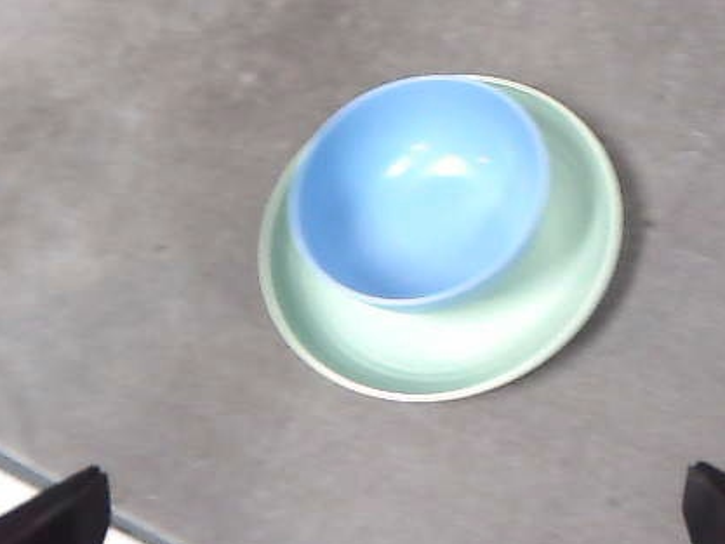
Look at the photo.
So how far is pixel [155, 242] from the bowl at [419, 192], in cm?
17.6 cm or so.
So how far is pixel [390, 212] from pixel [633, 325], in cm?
15.3 cm or so.
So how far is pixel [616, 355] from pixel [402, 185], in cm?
16.0 cm or so.
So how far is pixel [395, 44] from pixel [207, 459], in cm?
28.7 cm or so.
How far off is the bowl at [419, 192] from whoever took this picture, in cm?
About 46.3 cm from the camera.
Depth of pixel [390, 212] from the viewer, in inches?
About 18.2 in.
